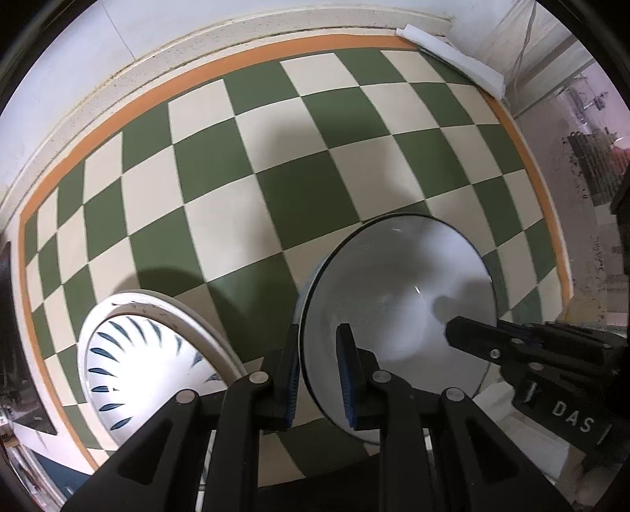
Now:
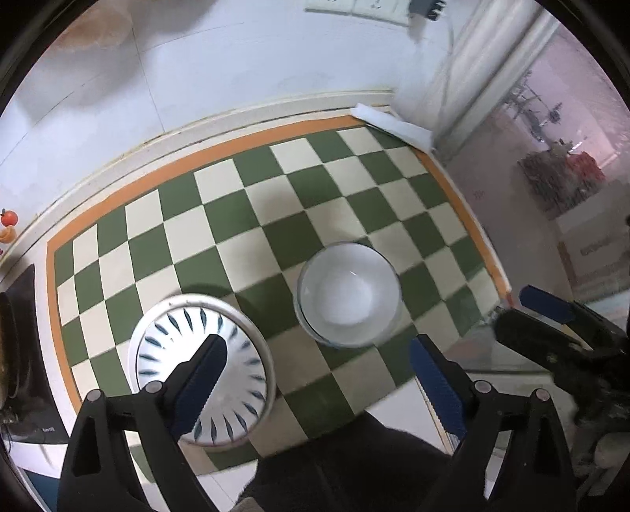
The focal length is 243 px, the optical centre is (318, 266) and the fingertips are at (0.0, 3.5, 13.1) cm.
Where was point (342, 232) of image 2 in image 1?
[387, 189]
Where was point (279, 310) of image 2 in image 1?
[275, 317]
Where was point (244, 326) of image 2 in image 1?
[209, 348]
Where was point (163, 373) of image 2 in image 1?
[124, 393]
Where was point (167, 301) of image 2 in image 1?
[111, 299]
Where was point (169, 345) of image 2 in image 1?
[123, 359]
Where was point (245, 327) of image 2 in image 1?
[211, 349]
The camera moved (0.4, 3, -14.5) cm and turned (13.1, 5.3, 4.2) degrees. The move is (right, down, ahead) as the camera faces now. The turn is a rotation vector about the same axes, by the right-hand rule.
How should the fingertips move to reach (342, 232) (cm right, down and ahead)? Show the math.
In image 1: (387, 189)
Lens distortion: too large to triangulate
Depth ~ 38.1 cm
Right of the camera = (x - centre x) * depth / focal length = (342 - 318) * 38.1 / 243 = 3.8 cm
Down from the camera = (y - centre y) * depth / focal length = (232 - 266) * 38.1 / 243 = -5.3 cm
Offset = (right, down, depth) - fingertips = (3.8, -5.3, 38.1) - (0.0, 3.5, 13.1) = (3.8, -8.8, 25.0) cm
Is that point where the fingertips would close? no
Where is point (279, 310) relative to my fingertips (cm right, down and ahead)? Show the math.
In image 1: (275, 317)
Lens distortion: small
Corrected for the turn = (275, 317) rotated by (-13.1, -5.3, -4.2) degrees = (253, 385)
Parallax in y = 385 - 310 = 75 px
Pixels from centre = 385 - 266 = 119 px
Depth = (focal length * move down - pixels from centre * move ahead) / parallax = (243 * 3 - 119 * (-14.5)) / 75 = (729 - (-1725.5)) / 75 = 2454.5 / 75 = 32.7 cm
Right of the camera ~ -5.3 cm
Down from the camera ~ 6.1 cm
Offset = (right, down, depth) - fingertips = (-5.3, 6.1, 32.7) - (0.0, 3.5, 13.1) = (-5.3, 2.6, 19.6) cm
Is that point where the fingertips would close? no
